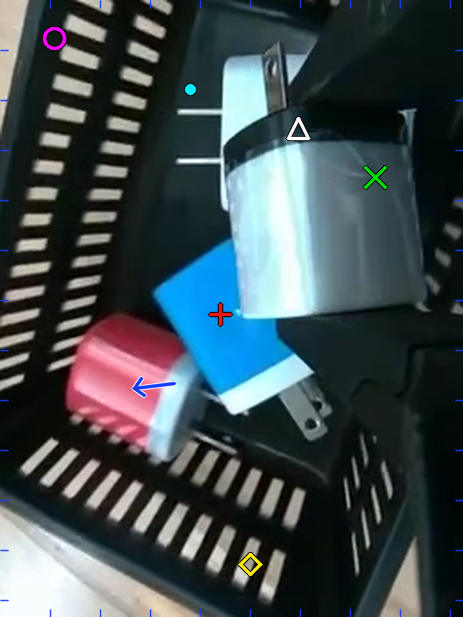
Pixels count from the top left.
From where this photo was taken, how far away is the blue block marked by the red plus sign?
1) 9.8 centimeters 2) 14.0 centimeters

2) 14.0 centimeters

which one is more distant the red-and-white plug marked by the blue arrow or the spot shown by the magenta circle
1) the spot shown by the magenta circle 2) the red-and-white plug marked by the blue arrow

2) the red-and-white plug marked by the blue arrow

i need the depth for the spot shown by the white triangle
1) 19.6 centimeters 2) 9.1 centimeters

2) 9.1 centimeters

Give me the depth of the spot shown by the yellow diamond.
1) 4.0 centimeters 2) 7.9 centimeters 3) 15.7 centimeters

3) 15.7 centimeters

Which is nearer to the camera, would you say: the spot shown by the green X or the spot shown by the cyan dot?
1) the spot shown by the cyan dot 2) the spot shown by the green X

2) the spot shown by the green X

